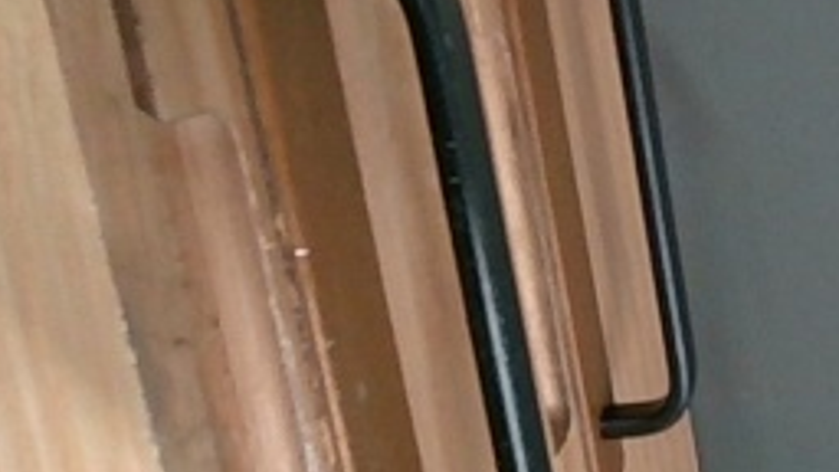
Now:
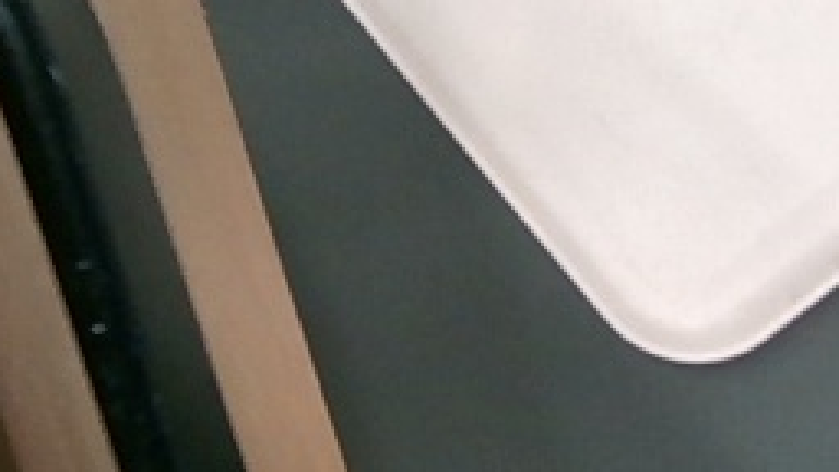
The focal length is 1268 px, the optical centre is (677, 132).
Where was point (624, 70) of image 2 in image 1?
out of view
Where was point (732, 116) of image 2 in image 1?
out of view
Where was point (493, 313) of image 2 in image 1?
out of view
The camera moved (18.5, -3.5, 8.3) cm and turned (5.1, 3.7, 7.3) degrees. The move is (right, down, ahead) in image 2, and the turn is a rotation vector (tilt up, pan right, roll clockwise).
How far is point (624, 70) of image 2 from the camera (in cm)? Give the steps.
In image 1: out of view, so can't triangulate
Depth by eye ≈ 38.6 cm
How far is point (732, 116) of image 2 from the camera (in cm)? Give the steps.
In image 1: out of view, so can't triangulate
Depth by eye ≈ 38.5 cm
